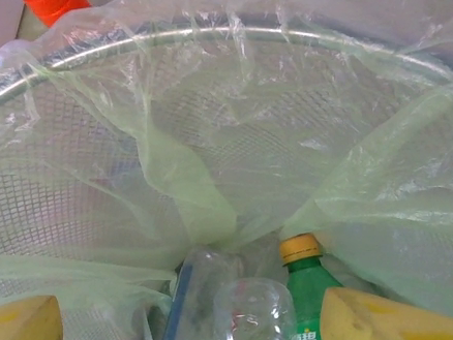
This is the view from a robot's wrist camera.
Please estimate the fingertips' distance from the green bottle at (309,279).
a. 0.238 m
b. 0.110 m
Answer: a. 0.238 m
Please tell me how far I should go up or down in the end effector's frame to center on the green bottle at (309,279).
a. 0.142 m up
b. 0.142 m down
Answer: b. 0.142 m down
